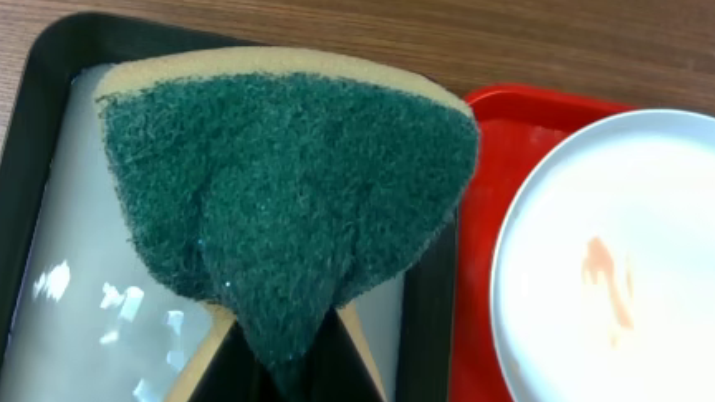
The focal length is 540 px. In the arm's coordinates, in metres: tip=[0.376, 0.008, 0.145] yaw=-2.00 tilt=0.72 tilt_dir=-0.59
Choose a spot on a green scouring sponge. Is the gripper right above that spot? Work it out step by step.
Green scouring sponge: at (282, 179)
Where the gripper would land: (284, 337)
Error right in the picture ≈ -0.005 m
Error up in the picture ≈ 0.023 m
Picture right, in the arm's axes = (cos(yaw), sin(yaw)) = (cos(-2.00), sin(-2.00)) = (-0.416, -0.909)
Picture up, in the arm's axes = (-sin(yaw), cos(yaw)) = (0.909, -0.416)
Move = error right × picture right + error up × picture up = -0.005 × (-0.416, -0.909) + 0.023 × (0.909, -0.416) = (0.023, -0.005) m
New position = tip + move = (0.376, 0.008) + (0.023, -0.005) = (0.399, 0.003) m
Length of the move = √(0.023² + (-0.005)²) = 0.024 m
Lined up (within 0.02 m)? 0.024 ≥ 0.02, so no
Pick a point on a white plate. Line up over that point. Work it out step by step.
White plate: at (662, 280)
Where the gripper would land: (284, 337)
Error right in the picture ≈ 0.216 m
Error up in the picture ≈ 0.013 m
Picture right, in the arm's axes = (cos(yaw), sin(yaw)) = (cos(-2.00), sin(-2.00)) = (-0.416, -0.909)
Picture up, in the arm's axes = (-sin(yaw), cos(yaw)) = (0.909, -0.416)
Move = error right × picture right + error up × picture up = 0.216 × (-0.416, -0.909) + 0.013 × (0.909, -0.416) = (-0.078, -0.202) m
New position = tip + move = (0.376, 0.008) + (-0.078, -0.202) = (0.298, -0.194) m
Length of the move = √((-0.078)² + (-0.202)²) = 0.217 m
Lined up before the move (within 0.02 m)? 0.217 ≥ 0.02, so no
